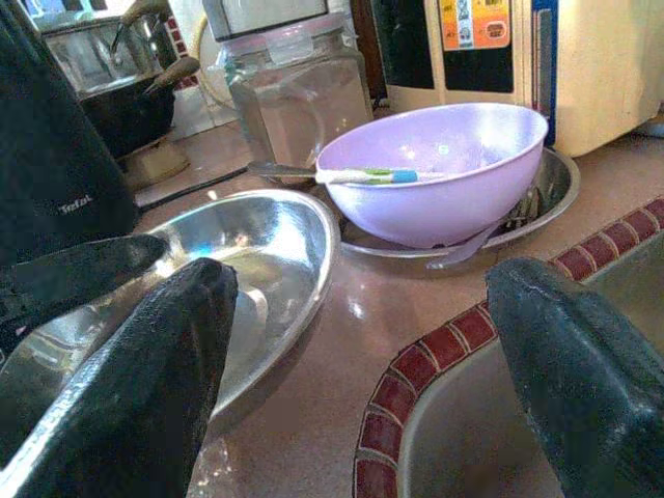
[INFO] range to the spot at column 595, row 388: 0.063 m.
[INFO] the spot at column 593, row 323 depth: 0.067 m.
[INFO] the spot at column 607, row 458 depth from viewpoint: 0.061 m.
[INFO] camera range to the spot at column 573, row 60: 0.261 m.
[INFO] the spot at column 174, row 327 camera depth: 0.068 m.
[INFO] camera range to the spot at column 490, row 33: 0.295 m.
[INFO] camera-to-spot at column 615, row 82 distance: 0.280 m.
